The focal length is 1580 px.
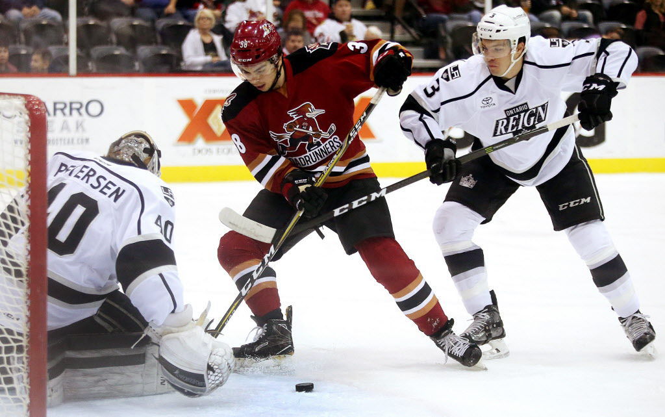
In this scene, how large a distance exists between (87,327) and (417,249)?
4.10 m

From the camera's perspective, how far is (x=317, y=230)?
5.09 metres

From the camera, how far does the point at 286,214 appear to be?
5.16 m

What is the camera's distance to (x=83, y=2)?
1195 cm

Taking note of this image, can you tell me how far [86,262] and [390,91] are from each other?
156 cm

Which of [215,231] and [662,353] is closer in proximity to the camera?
[662,353]

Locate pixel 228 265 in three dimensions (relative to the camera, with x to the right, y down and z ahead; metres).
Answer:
(-0.33, 0.18, 5.08)

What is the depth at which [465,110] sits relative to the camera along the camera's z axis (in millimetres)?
5230

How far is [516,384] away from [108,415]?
4.08 feet

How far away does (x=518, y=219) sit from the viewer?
9.72 m

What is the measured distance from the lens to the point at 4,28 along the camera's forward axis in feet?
38.1

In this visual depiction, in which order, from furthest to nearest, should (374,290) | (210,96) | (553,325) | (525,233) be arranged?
1. (210,96)
2. (525,233)
3. (374,290)
4. (553,325)

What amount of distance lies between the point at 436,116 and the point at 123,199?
1.84 m

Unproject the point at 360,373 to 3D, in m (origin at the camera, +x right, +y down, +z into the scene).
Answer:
(0.08, 0.50, 4.81)

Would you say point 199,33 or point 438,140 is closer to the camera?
point 438,140

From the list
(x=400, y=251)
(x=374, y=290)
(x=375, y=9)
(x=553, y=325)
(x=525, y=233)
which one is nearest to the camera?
(x=400, y=251)

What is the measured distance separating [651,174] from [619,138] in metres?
0.40

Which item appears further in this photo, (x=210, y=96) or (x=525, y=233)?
(x=210, y=96)

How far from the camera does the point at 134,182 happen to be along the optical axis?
12.0ft

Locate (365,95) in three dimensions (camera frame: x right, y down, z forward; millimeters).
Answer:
(255, -879, 12289)

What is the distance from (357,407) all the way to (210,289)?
2.65 metres

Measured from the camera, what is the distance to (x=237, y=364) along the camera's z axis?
16.1ft

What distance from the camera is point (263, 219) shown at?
509cm
